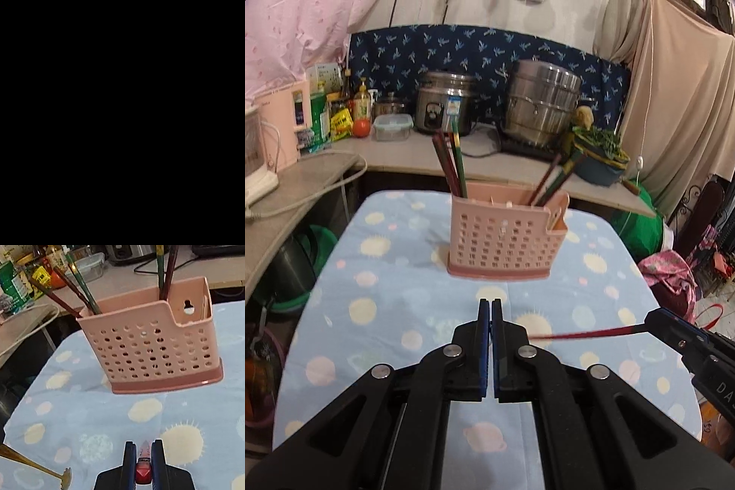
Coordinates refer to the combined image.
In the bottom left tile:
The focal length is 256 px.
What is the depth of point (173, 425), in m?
0.344
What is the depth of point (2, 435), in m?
0.173
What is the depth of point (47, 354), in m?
0.845
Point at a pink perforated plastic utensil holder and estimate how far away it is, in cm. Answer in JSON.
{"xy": [155, 345], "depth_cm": 34.9}
